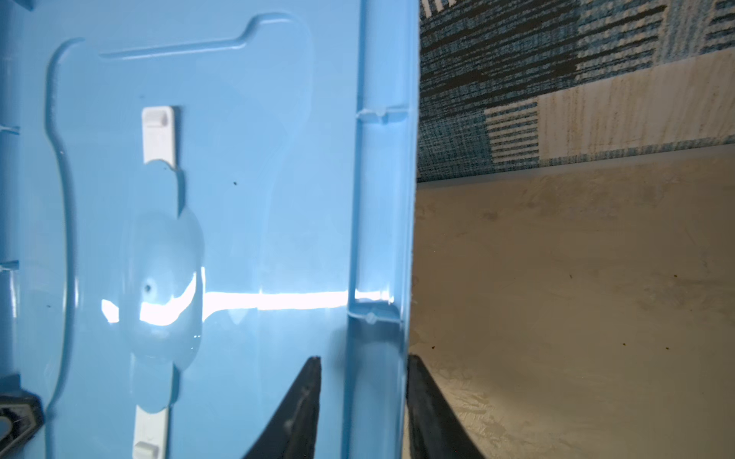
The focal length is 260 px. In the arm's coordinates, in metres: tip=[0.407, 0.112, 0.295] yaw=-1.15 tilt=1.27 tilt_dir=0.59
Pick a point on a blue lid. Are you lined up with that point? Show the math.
Blue lid: pixel (203, 270)
Where the gripper would land if lowered straight down: (371, 380)
Error right in the picture ~ -0.075 m
Error up in the picture ~ 0.049 m
Picture right, in the arm's axes = (cos(yaw), sin(yaw)) = (cos(-1.15), sin(-1.15)) = (0.408, -0.913)
Picture up, in the arm's axes = (-sin(yaw), cos(yaw)) = (0.913, 0.408)
Move = error right * picture right + error up * picture up = -0.075 * (0.408, -0.913) + 0.049 * (0.913, 0.408) = (0.014, 0.088) m
Target = tip + move = (0.407, 0.112) + (0.014, 0.088) = (0.421, 0.200) m
Distance to move = sqrt(0.014**2 + 0.088**2) = 0.089 m
Lined up (within 0.02 m)? 0.089 >= 0.02, so no
